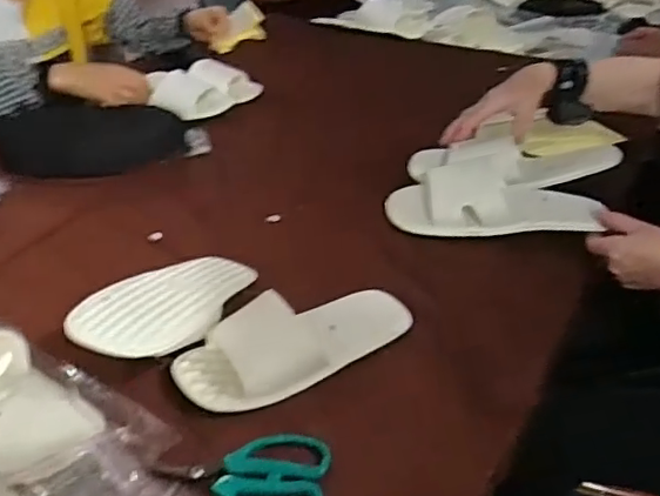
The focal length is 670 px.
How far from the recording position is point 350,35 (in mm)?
1556

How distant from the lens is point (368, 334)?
650mm

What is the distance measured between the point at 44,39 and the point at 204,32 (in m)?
0.378

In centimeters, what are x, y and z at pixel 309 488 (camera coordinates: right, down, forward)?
(-1.6, 18.4, 51.3)

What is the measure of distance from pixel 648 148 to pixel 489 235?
0.496 meters

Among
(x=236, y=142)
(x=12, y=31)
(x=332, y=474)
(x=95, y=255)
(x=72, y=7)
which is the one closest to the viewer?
(x=332, y=474)

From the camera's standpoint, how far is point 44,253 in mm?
762

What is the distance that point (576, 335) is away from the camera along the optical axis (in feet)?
3.799

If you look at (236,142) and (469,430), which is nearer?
(469,430)

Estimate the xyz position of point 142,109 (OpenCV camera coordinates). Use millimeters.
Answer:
(-306, -226, 1097)

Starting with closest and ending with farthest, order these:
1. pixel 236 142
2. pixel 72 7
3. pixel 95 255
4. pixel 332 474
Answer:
pixel 332 474 < pixel 95 255 < pixel 236 142 < pixel 72 7

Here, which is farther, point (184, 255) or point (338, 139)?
point (338, 139)

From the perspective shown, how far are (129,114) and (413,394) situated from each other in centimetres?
72.4

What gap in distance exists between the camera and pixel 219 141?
101.9cm

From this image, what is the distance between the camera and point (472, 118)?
0.961m

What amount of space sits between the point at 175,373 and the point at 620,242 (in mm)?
511

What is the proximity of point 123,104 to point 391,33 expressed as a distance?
0.679m

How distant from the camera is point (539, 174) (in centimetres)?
99.7

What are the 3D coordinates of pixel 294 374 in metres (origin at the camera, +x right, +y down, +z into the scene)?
(-0.032, 0.114, 0.604)

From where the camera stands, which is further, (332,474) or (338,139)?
(338,139)

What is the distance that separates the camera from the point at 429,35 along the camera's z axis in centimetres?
148.1

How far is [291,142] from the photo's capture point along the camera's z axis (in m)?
1.027

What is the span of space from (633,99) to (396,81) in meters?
0.470
